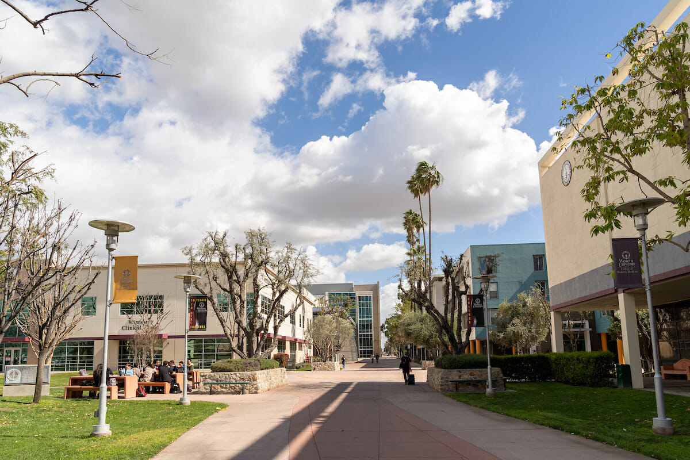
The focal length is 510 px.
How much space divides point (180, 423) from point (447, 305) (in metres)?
16.1

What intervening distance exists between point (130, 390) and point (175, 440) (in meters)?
10.2

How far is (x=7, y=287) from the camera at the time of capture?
543 inches

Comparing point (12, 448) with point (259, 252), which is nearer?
point (12, 448)

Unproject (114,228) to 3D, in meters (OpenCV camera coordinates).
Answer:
(-5.11, -0.03, 11.32)

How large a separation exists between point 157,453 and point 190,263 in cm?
2138

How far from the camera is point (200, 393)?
21.7 metres

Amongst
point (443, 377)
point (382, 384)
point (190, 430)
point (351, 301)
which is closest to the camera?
point (190, 430)

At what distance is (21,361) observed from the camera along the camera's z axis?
147 feet

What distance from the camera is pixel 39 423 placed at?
11727mm

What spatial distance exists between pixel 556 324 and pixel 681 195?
60.8 ft

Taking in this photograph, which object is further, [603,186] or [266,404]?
[603,186]

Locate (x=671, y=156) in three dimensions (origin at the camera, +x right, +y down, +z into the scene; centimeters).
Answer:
(1112, -250, 1738)

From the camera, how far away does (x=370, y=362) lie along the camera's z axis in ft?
253

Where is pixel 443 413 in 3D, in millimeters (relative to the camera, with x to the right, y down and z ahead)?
(2668, 4999, 13875)

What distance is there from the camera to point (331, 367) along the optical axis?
4569cm

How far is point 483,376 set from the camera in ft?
67.6

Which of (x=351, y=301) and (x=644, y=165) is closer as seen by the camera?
(x=644, y=165)

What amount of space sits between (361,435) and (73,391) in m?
12.7

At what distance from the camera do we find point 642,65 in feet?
39.5

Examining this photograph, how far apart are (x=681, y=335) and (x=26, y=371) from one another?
2960cm

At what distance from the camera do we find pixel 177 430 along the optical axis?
35.9ft

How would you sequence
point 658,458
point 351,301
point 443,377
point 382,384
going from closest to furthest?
point 658,458, point 443,377, point 382,384, point 351,301
